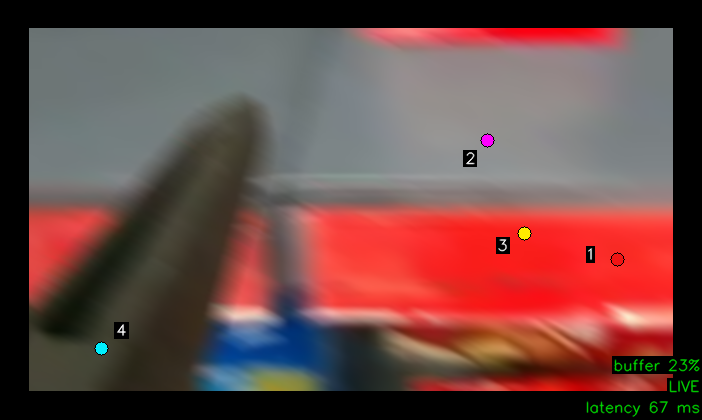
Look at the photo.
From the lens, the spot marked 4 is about 8.1 centimetres away.
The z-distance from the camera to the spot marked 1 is 21.7 centimetres.
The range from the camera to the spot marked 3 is 22.1 centimetres.
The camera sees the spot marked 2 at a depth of 24.5 centimetres.
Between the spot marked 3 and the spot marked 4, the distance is 16.2 centimetres.
